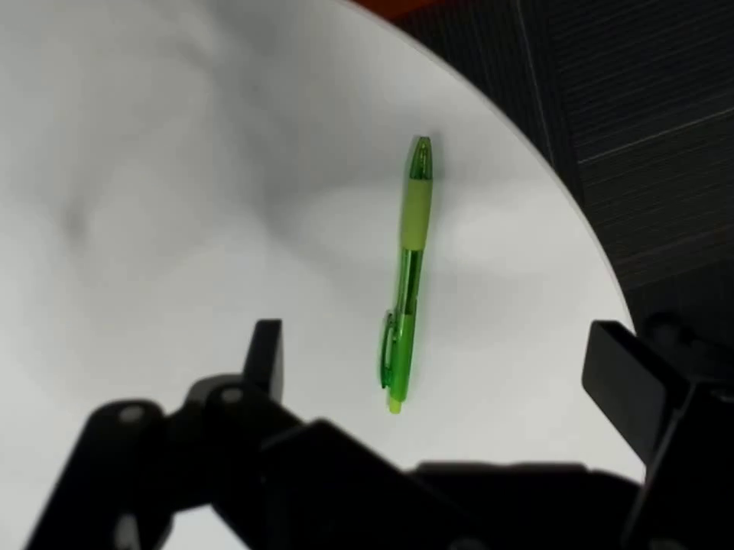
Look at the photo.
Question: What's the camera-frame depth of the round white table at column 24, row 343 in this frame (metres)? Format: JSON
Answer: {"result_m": 0.263}

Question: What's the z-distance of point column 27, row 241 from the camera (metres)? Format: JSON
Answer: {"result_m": 0.244}

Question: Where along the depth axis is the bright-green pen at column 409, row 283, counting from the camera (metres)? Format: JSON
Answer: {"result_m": 0.249}

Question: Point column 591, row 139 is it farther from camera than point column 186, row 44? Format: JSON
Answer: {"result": true}

